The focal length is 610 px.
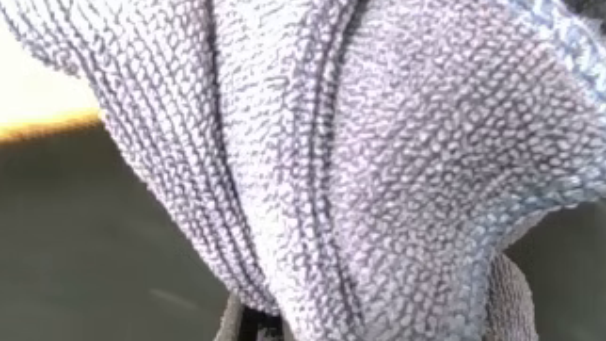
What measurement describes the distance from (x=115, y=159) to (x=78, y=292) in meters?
0.052

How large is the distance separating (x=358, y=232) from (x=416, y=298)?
0.041 feet

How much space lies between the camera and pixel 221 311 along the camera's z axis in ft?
0.717

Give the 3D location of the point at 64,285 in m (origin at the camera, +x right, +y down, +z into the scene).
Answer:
(-0.089, 0.043, 0.222)

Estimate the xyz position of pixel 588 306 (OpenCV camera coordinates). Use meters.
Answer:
(0.104, 0.049, 0.220)

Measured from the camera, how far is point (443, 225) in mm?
86

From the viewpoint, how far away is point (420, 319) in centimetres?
8.5

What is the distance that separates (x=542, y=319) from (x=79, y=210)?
176mm

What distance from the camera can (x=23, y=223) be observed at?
0.736 feet

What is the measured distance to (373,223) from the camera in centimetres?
8.4

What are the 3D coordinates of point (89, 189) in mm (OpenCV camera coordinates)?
(-81, 7, 228)

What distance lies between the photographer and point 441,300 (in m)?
0.085

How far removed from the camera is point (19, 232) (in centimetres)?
22.4

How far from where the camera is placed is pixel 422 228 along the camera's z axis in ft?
0.279

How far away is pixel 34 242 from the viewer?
22.4 cm
